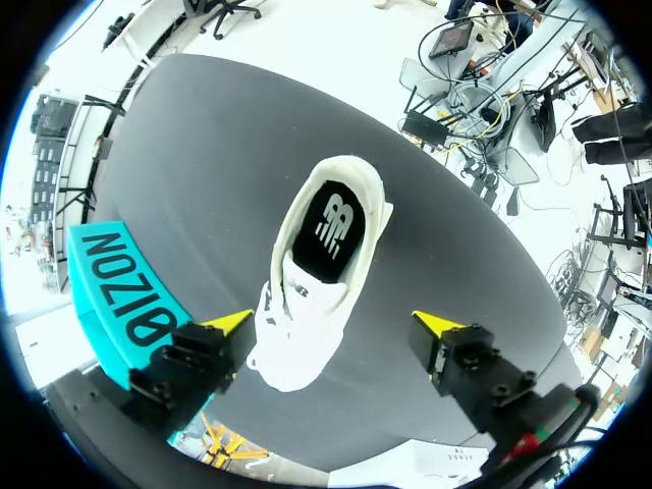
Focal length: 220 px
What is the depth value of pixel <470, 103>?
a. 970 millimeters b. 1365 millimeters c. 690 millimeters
c. 690 millimeters
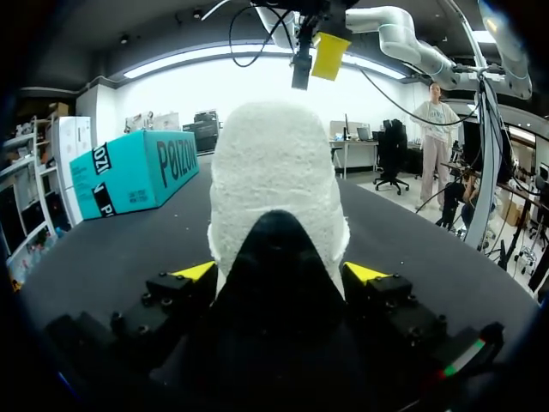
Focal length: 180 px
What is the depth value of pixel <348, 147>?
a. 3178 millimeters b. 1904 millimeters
a. 3178 millimeters
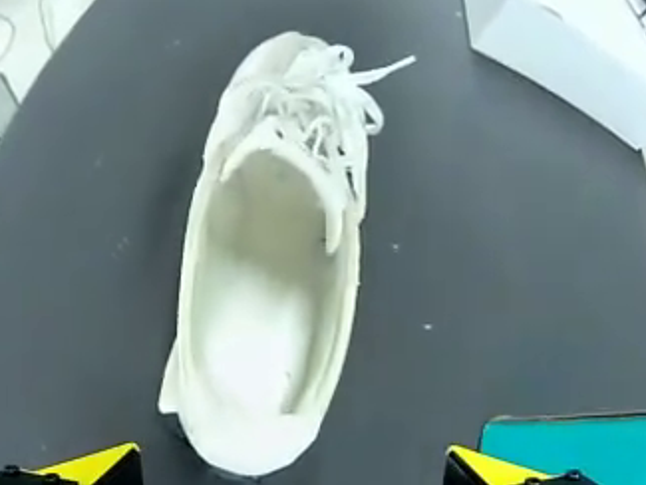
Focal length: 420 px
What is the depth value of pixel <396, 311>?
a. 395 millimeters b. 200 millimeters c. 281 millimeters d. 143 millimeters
c. 281 millimeters
